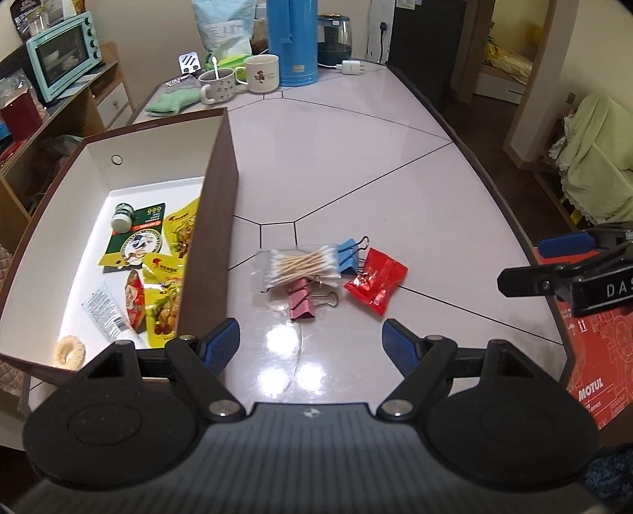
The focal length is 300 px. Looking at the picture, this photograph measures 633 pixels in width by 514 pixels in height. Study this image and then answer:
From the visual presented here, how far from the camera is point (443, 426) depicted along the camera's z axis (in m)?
0.05

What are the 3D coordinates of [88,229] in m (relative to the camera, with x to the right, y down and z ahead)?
(-0.341, -0.034, 0.356)

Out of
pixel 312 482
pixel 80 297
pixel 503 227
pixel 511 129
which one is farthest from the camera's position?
pixel 511 129

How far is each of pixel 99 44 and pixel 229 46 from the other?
35.94 inches

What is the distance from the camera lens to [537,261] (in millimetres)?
349

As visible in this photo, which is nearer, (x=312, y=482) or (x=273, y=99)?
(x=312, y=482)

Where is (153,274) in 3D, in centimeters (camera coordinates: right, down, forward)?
(-17.3, 2.5, 28.9)

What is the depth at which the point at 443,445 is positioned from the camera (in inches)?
1.78

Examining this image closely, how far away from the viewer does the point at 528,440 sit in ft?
0.13

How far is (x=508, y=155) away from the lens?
1.81 meters

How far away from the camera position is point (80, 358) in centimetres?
24.7

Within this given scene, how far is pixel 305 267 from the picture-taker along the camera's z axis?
0.31m

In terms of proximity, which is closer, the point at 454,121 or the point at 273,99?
the point at 273,99

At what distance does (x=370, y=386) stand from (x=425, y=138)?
468 millimetres

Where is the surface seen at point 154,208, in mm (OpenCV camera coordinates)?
(-232, -64, 389)

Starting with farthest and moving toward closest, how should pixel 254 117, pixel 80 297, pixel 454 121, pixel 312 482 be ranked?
pixel 454 121 > pixel 254 117 > pixel 80 297 > pixel 312 482

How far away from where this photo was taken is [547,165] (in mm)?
1620

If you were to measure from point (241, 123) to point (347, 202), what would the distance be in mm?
298

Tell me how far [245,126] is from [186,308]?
44.6 centimetres

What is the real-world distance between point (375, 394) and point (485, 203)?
0.35 m

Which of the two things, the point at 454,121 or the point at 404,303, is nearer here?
the point at 404,303

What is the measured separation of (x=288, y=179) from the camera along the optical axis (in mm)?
433

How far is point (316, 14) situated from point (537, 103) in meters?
1.79
